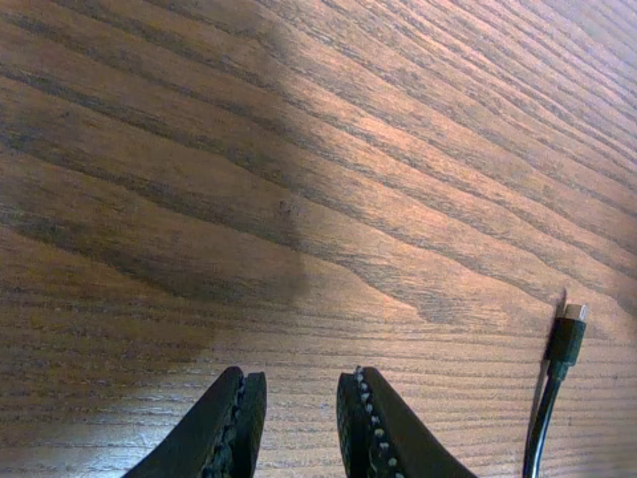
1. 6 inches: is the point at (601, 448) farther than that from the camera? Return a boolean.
true
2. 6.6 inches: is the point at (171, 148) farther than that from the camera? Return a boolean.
false
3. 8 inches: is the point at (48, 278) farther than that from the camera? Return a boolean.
false
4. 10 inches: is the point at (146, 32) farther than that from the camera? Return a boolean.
false
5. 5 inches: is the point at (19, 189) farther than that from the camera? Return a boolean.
false
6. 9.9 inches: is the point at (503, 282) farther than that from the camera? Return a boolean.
false
